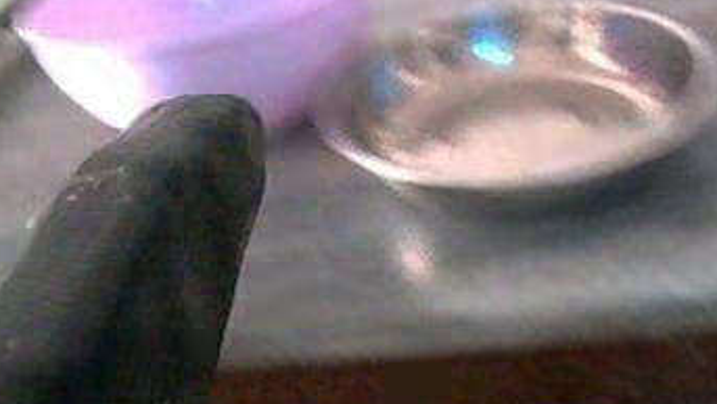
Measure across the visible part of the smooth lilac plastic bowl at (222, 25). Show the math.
Physical size ≈ 13.8 cm
Opposite edges: (15, 25), (366, 25)
Size in pixels = 366 − 15 = 351 px
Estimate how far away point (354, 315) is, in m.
0.26
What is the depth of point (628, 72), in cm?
33.3
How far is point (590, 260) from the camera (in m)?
0.27
